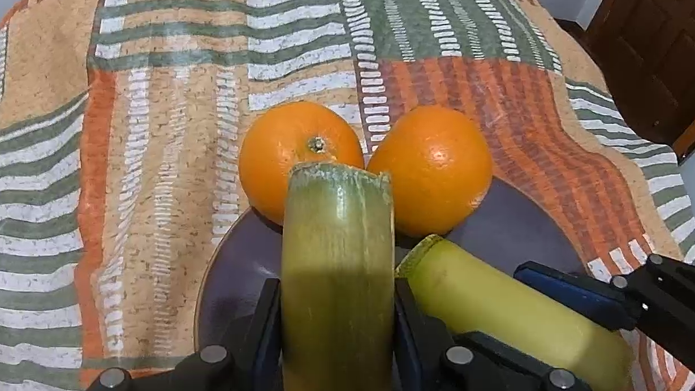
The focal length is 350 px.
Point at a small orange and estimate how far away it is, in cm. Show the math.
Location: (292, 133)
Edge pixels: (243, 188), (343, 119)
Size in the image = sqrt((343 - 243)**2 + (188 - 119)**2) = 121 px
True size ~ 6.0 cm
Depth = focal length * true size / size in the image = 350 * 6.0 / 121 = 17.4 cm
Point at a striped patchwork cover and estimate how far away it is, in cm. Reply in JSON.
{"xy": [72, 197], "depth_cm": 16.8}
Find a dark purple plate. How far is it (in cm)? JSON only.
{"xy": [508, 230], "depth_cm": 17.8}
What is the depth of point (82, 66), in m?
0.18
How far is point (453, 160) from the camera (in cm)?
15.0
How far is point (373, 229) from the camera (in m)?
0.10
